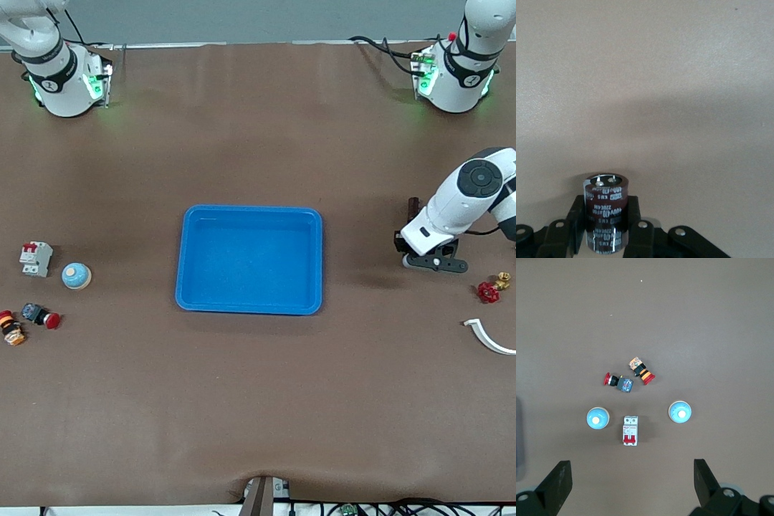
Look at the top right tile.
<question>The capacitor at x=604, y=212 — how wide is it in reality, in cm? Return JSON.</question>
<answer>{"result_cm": 2.6}</answer>
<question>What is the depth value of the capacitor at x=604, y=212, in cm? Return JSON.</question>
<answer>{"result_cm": 12.7}</answer>
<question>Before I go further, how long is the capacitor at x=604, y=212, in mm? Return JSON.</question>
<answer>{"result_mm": 49}</answer>
